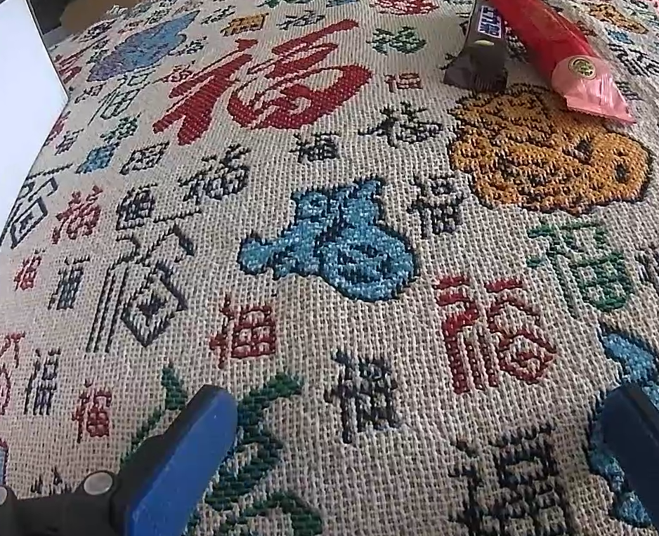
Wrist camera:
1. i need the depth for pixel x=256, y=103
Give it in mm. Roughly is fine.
That's 208 mm.
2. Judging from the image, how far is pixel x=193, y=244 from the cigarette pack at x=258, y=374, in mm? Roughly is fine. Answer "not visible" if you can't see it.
not visible
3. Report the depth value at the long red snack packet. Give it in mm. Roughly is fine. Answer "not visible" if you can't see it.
The long red snack packet sits about 167 mm away.
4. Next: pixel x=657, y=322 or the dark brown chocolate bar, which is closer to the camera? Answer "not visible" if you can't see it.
Pixel x=657, y=322 sits closer.
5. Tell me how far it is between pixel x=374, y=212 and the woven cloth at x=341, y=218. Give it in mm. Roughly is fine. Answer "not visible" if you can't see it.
Close to 12 mm.
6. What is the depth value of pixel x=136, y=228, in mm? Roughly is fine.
167 mm, roughly.
